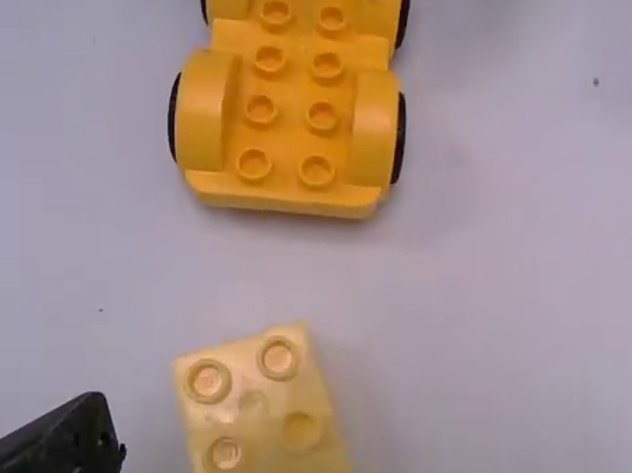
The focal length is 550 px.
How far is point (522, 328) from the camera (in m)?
0.16
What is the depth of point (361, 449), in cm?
14.0
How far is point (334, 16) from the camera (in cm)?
15.9
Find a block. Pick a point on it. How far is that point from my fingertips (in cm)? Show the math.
Where the fingertips would meet: pixel (384, 421), depth ≈ 9.5 cm
Block: pixel (265, 444), depth ≈ 12.0 cm
Ahead = object depth − fingertip depth = 12.0 − 9.5 = 2.5 cm
Right of the fingertips ≈ -2.6 cm
Down from the fingertips ≈ 1.4 cm
Total distance = √(ahead² + right² + down²) = √(2.5² + (-2.6)² + 1.4²) = 3.9 cm
